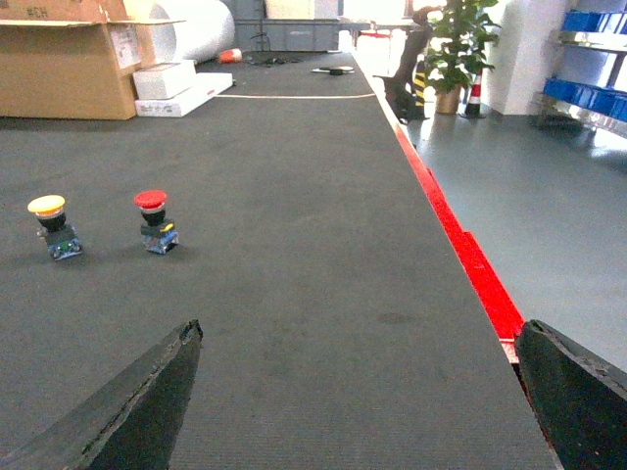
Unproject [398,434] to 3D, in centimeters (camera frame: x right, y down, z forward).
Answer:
(6.2, 15.1, 31.1)

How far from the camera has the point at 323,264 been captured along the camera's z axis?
0.511 metres

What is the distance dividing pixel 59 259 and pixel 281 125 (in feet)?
2.369

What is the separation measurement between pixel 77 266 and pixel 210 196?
0.257 m

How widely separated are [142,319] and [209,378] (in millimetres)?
116

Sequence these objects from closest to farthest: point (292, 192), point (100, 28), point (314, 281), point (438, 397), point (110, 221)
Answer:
1. point (438, 397)
2. point (314, 281)
3. point (110, 221)
4. point (292, 192)
5. point (100, 28)

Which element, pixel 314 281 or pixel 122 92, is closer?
pixel 314 281

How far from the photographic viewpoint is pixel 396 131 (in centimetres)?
104.6

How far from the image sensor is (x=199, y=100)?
1305mm

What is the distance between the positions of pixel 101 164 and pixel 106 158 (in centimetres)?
3.7

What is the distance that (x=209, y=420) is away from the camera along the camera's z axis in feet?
1.046

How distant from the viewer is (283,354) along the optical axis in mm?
378

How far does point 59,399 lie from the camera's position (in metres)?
0.332

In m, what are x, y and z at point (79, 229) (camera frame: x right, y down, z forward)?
(-0.356, -0.021, 0.581)

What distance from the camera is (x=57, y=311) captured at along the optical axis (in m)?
0.426

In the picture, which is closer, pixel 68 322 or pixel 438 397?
pixel 438 397

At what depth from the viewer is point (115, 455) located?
64mm
